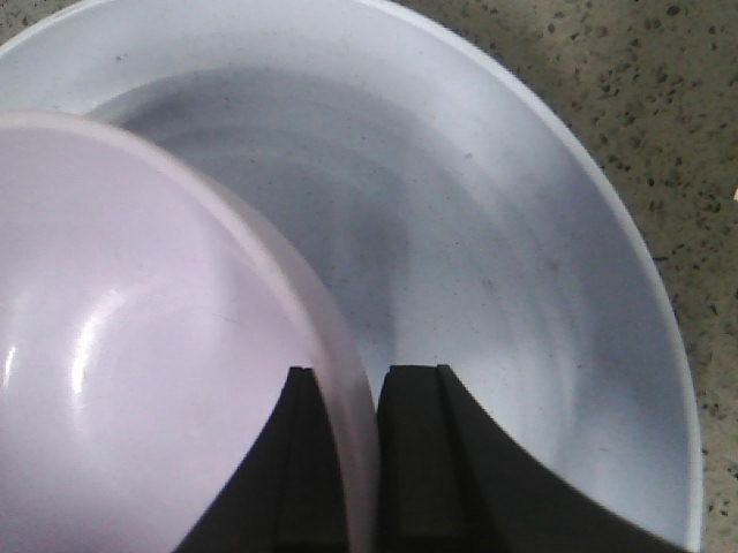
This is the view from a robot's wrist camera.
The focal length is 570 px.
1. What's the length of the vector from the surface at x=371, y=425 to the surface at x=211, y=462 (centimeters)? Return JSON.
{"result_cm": 7.8}
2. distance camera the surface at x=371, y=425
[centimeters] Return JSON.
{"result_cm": 9.5}
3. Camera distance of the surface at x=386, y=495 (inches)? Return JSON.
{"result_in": 3.4}
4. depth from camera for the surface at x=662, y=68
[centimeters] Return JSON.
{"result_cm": 14.9}
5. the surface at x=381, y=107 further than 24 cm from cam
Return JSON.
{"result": false}
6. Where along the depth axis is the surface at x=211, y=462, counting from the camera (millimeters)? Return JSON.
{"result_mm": 154}
